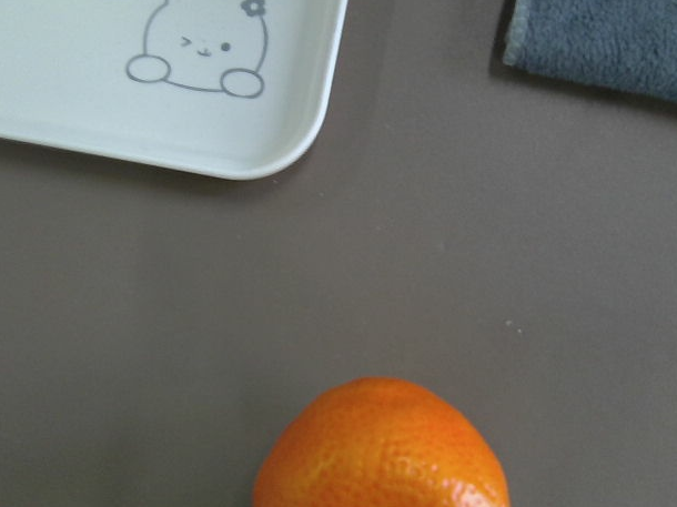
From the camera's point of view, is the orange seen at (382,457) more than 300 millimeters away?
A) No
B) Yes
A

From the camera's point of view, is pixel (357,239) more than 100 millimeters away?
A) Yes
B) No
A

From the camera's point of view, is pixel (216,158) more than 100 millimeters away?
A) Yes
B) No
A

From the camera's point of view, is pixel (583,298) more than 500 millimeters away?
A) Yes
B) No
B

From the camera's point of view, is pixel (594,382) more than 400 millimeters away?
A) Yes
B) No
B

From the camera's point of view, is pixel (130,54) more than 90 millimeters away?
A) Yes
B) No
A

